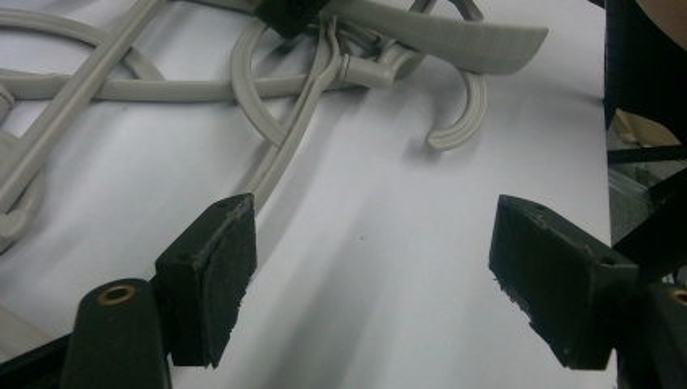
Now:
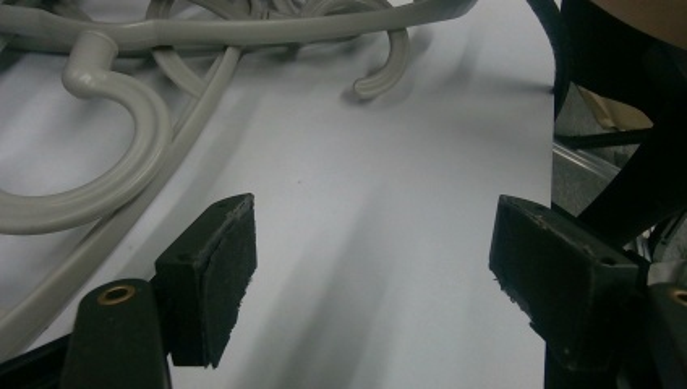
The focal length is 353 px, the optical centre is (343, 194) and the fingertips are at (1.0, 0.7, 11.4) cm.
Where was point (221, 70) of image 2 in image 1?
[301, 120]
